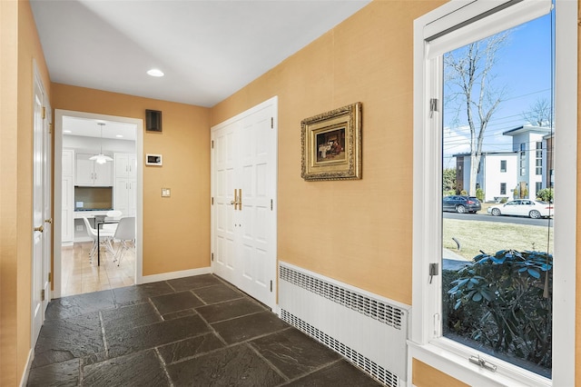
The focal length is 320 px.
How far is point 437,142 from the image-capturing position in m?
1.90

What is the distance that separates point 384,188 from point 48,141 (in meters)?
3.68

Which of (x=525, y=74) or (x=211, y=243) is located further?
(x=211, y=243)

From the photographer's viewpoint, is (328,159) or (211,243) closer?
(328,159)

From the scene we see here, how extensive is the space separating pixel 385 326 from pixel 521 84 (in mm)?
1583

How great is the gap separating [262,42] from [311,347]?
8.68 feet

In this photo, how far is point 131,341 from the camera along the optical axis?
2.73 meters

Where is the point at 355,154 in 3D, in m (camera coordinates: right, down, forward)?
(0.47, -0.28, 2.34)

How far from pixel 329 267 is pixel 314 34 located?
6.45ft

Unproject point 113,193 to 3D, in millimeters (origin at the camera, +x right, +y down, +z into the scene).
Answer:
(-4496, 11, 8094)

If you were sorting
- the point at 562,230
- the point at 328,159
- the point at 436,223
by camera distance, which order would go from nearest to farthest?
the point at 562,230 < the point at 436,223 < the point at 328,159

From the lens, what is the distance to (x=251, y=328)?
9.73 feet

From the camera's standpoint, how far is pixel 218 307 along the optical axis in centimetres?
350

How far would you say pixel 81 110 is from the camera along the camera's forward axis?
160 inches

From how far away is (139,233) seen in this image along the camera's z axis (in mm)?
4418

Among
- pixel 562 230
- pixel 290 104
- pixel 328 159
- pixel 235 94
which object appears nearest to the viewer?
pixel 562 230

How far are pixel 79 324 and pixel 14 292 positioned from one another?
141cm

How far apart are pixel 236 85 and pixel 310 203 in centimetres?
200

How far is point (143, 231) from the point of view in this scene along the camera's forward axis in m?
4.45

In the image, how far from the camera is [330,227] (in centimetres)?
262

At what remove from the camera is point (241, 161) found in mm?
4082

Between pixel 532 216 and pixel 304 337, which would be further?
pixel 304 337

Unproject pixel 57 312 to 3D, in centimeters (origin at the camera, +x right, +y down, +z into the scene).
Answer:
(-244, 125, 334)
